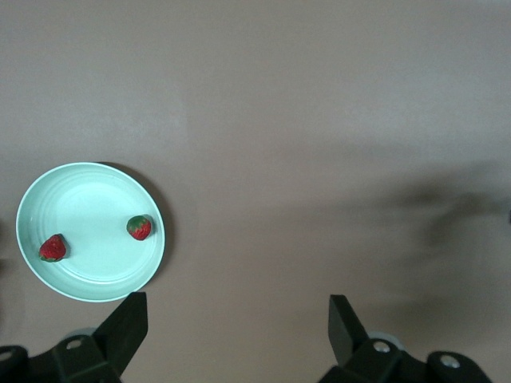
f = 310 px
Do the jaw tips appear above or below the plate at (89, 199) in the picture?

below

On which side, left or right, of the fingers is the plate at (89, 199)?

left

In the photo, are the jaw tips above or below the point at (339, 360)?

above

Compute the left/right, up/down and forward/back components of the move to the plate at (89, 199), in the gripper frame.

0.224 m left; 0.033 m up; 0.265 m forward

